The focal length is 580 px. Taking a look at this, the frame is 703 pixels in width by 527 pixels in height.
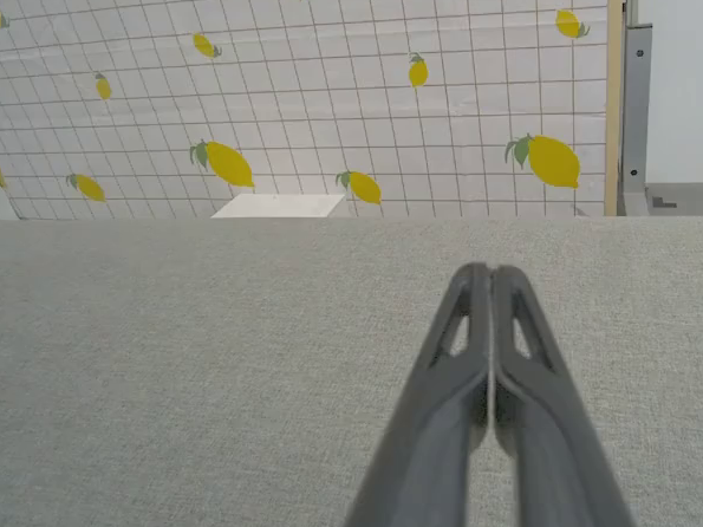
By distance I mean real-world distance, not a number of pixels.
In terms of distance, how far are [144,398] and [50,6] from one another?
87.9cm

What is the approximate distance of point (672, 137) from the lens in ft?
2.85

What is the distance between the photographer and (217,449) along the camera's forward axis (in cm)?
28.2

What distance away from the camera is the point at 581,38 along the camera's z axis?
0.69m

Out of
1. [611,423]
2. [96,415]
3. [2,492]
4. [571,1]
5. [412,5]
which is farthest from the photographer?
[412,5]

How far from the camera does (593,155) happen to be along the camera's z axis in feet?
2.49

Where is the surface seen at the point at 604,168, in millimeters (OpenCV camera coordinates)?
(352, -132, 763)

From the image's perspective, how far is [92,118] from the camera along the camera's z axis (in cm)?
107.2

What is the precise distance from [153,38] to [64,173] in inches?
14.27

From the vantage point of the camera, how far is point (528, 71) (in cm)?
73.6

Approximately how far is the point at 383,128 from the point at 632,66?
1.287 feet

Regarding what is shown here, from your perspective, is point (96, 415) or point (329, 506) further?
point (96, 415)

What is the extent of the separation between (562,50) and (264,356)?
0.59m

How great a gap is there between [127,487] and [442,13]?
0.67 meters

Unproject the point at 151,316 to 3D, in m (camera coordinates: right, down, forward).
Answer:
(-0.117, 0.031, 0.386)

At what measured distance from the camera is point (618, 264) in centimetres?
33.8

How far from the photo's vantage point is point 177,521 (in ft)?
0.83

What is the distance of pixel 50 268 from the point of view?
47.3 cm

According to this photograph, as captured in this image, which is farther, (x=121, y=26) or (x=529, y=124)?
(x=121, y=26)

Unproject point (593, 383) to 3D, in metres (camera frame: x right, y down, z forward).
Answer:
(0.114, 0.058, 0.265)

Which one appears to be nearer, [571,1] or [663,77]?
[571,1]

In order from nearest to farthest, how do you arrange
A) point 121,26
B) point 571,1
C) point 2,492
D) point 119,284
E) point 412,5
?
point 2,492, point 119,284, point 571,1, point 412,5, point 121,26

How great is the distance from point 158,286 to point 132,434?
0.13 meters
